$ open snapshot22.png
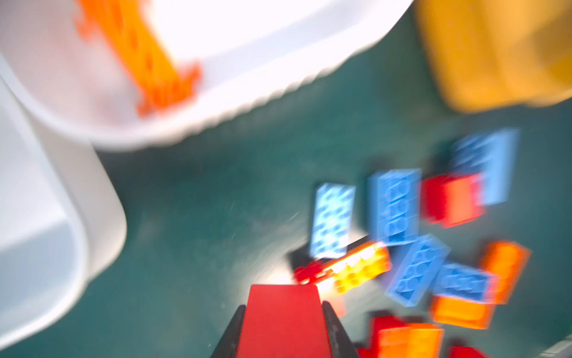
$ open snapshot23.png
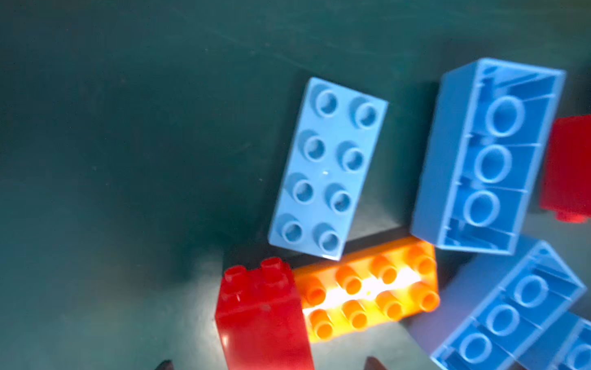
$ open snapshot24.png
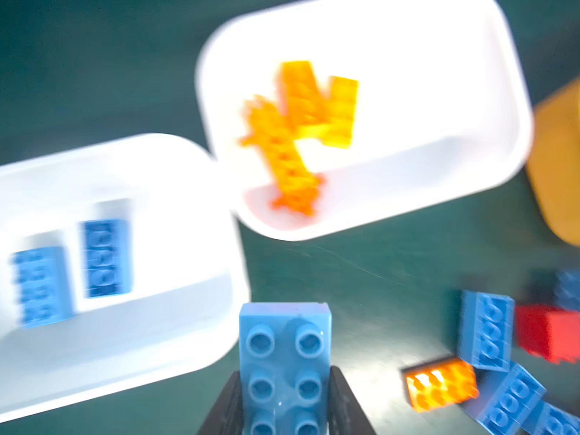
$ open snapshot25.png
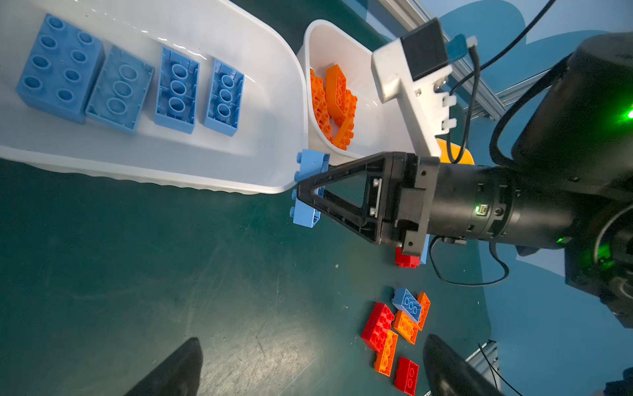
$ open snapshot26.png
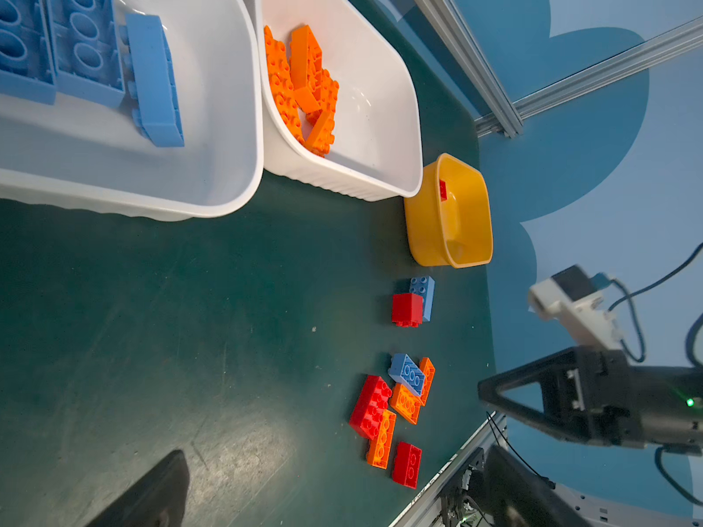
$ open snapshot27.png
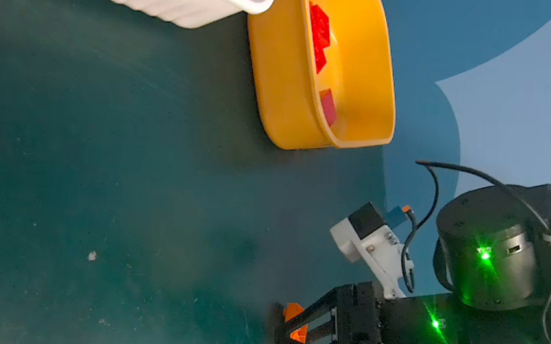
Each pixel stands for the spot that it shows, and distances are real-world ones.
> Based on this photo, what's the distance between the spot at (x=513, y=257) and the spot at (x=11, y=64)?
~30.1 cm
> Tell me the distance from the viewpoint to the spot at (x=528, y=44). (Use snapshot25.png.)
~56.0 cm
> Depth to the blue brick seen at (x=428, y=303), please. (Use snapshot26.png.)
~44.4 cm
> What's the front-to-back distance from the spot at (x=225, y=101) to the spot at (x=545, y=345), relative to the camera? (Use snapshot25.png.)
~37.9 cm
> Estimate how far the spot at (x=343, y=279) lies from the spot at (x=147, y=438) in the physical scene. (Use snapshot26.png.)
~22.7 cm
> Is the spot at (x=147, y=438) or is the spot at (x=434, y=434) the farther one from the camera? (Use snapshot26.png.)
the spot at (x=434, y=434)
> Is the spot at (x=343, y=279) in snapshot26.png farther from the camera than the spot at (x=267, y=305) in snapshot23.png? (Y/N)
Y
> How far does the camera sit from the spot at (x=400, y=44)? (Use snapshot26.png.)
~52.3 cm
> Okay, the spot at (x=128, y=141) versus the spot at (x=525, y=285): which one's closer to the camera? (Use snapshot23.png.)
the spot at (x=128, y=141)
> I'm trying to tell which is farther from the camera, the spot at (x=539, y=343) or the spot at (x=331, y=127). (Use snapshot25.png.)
the spot at (x=539, y=343)
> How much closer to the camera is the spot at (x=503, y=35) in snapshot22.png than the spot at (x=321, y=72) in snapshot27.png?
42.0 cm
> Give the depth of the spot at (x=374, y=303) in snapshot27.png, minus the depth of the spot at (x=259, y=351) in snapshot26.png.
10.1 cm
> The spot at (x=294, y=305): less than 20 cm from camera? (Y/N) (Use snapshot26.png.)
N
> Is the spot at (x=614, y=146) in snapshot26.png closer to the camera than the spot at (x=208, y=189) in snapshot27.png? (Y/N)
N
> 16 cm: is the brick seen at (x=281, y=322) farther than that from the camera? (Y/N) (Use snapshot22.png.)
N
